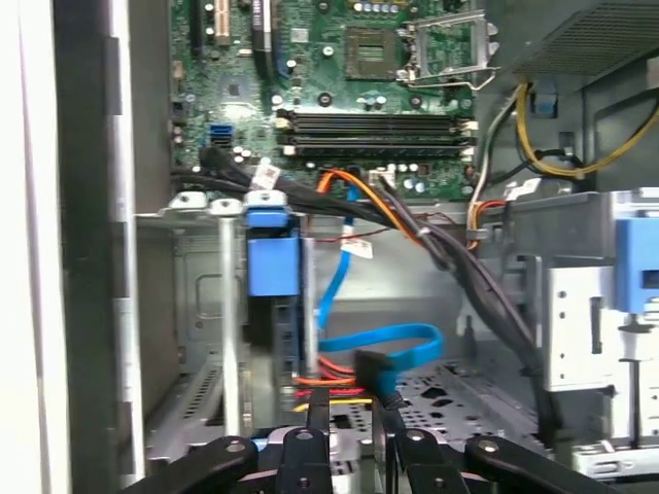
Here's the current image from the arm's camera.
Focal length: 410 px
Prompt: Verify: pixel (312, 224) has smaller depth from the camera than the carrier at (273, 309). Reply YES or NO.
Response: NO.

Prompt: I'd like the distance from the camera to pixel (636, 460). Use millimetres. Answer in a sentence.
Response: Relative to the camera, pixel (636, 460) sits at a depth of 200 mm.

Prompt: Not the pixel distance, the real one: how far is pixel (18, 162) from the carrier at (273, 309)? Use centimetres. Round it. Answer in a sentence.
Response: The actual distance between pixel (18, 162) and the carrier at (273, 309) is close to 12 cm.

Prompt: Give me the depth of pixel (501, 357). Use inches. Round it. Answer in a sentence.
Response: The z-distance from the camera to pixel (501, 357) is 12 in.

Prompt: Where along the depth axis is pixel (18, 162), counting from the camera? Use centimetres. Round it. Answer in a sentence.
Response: From the lens, pixel (18, 162) is about 16 cm away.

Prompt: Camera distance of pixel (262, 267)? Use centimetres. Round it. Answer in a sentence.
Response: Relative to the camera, pixel (262, 267) sits at a depth of 19 cm.

